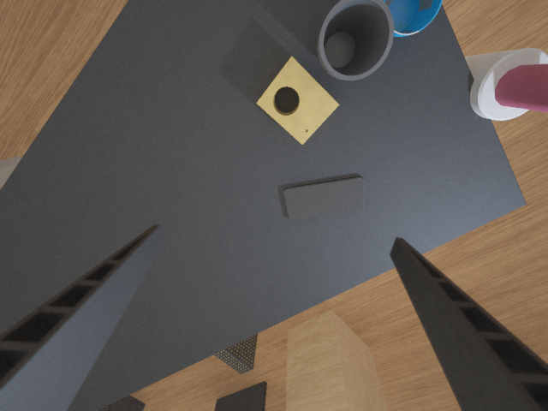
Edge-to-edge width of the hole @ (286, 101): 0.038 metres
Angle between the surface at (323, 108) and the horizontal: 0 deg
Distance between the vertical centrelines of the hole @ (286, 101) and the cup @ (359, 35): 0.097 metres
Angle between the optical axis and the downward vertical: 28 deg
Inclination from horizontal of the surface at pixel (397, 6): 0 deg
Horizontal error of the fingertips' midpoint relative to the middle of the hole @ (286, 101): 0.038 metres
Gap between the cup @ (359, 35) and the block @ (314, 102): 0.017 metres
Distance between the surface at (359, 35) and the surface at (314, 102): 0.097 metres
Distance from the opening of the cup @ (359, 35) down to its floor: 0.098 metres
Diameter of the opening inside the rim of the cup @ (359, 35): 0.067 metres
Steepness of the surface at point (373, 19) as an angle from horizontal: 86 deg
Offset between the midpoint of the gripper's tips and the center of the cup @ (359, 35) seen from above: 0.124 metres
